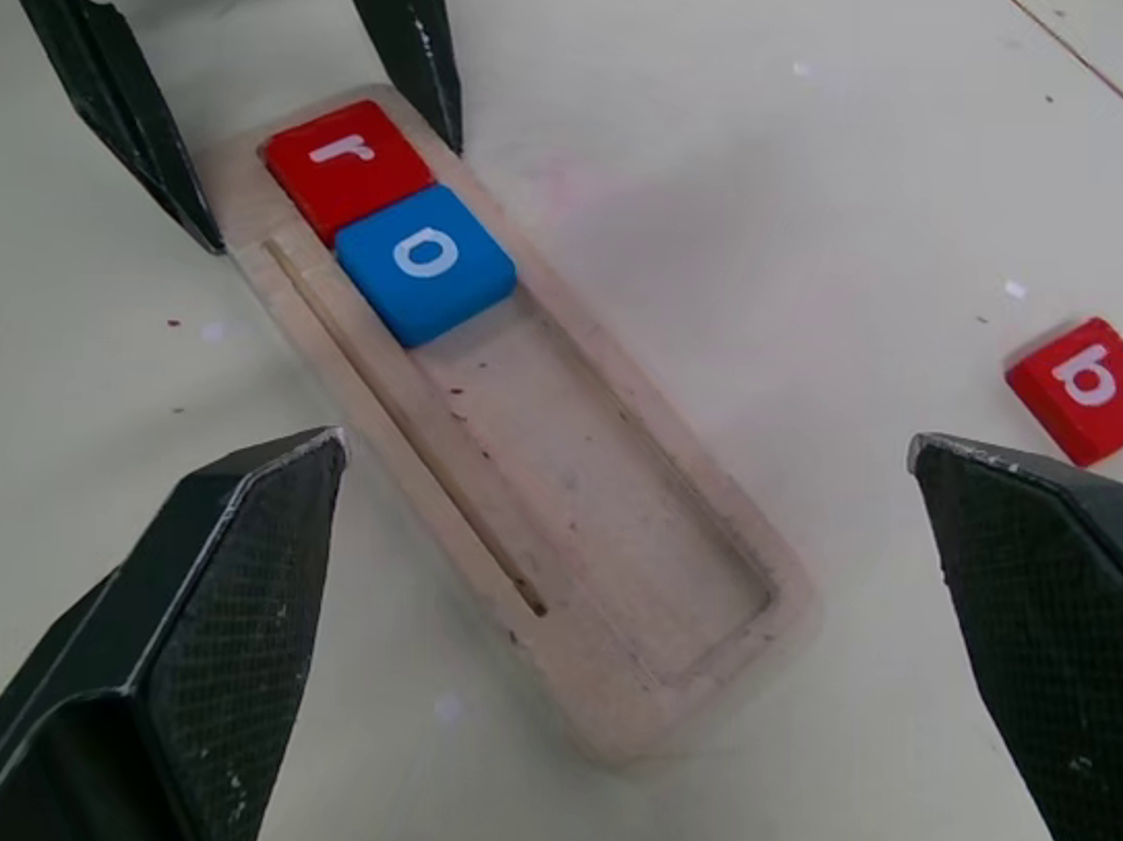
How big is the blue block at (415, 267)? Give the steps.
Real span ~ 3.2 cm
Opposite edges: (366, 296), (482, 229)
Span in pixels = sqrt((482 - 366)**2 + (296 - 229)**2) = 134 px
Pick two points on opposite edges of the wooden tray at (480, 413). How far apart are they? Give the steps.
Real span ~ 5.8 cm
Opposite edges: (395, 477), (598, 327)
Span in pixels = sqrt((598 - 395)**2 + (477 - 327)**2) = 252 px
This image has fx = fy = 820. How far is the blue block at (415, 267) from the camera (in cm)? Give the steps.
Distance = focal length * real span / span in pixels = 820 * 3.2 / 134 = 19.6 cm
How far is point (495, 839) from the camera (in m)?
0.14
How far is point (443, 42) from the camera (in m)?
0.21
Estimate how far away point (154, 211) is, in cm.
19.2
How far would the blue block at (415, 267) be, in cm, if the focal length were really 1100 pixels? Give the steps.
Distance = focal length * real span / span in pixels = 1100 * 3.2 / 134 = 26.3 cm
